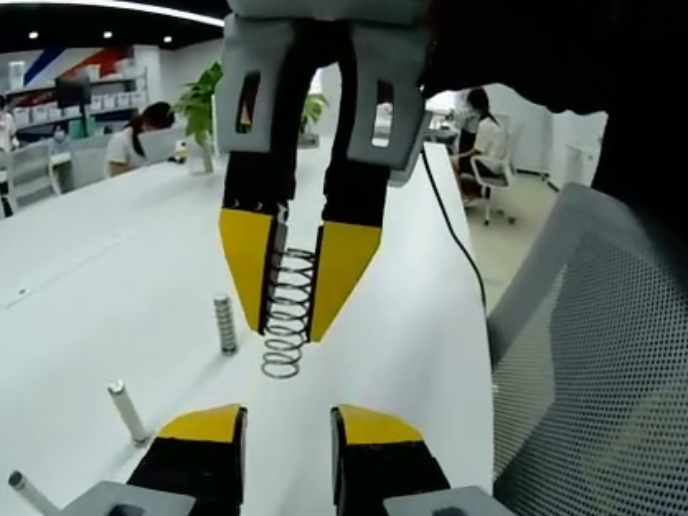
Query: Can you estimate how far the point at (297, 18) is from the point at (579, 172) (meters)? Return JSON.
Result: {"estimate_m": 4.02}
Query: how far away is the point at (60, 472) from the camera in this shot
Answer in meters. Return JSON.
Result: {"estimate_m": 0.15}
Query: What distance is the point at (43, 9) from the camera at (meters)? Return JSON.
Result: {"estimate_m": 2.49}
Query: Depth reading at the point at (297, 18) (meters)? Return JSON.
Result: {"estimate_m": 0.11}
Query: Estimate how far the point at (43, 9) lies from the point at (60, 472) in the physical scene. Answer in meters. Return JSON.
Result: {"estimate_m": 5.78}
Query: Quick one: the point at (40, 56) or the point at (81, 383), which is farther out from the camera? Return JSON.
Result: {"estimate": "point at (40, 56)"}
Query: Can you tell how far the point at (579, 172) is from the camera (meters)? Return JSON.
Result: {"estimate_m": 3.07}
